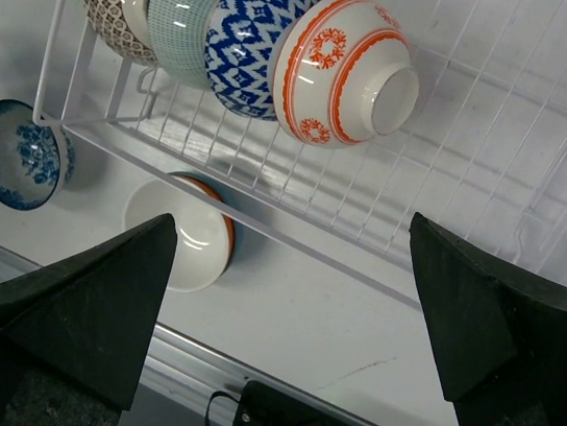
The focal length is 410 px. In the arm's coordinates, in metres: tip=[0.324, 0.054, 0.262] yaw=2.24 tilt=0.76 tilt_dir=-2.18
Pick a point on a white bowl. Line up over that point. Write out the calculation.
White bowl: at (346, 86)
Going straight down, the gripper lands at: (373, 152)
Gap right in the picture ≈ -0.001 m
Gap up in the picture ≈ 0.055 m
Picture right, in the arm's axes = (cos(yaw), sin(yaw)) = (cos(2.24), sin(2.24)) = (-0.620, 0.784)
Picture up, in the arm's axes = (-sin(yaw), cos(yaw)) = (-0.784, -0.620)
Move = gap right × picture right + gap up × picture up = -0.001 × (-0.620, 0.784) + 0.055 × (-0.784, -0.620) = (-0.042, -0.035) m
Goal = tip + move = (0.324, 0.054) + (-0.042, -0.035) = (0.282, 0.019) m
Length of the move = √((-0.042)² + (-0.035)²) = 0.055 m
Lined up before moving (within 0.02 m)? 0.055 ≥ 0.02, so no
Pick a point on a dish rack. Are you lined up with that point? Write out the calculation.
Dish rack: at (511, 151)
Going straight down, the gripper lands at: (373, 152)
Gap right in the picture ≈ 0.121 m
Gap up in the picture ≈ 0.004 m
Picture right, in the arm's axes = (cos(yaw), sin(yaw)) = (cos(2.24), sin(2.24)) = (-0.620, 0.784)
Picture up, in the arm's axes = (-sin(yaw), cos(yaw)) = (-0.784, -0.620)
Move = gap right × picture right + gap up × picture up = 0.121 × (-0.620, 0.784) + 0.004 × (-0.784, -0.620) = (-0.078, 0.092) m
Goal = tip + move = (0.324, 0.054) + (-0.078, 0.092) = (0.246, 0.146) m
Length of the move = √((-0.078)² + 0.092²) = 0.121 m
Lined up (within 0.02 m)? 0.121 ≥ 0.02, so no
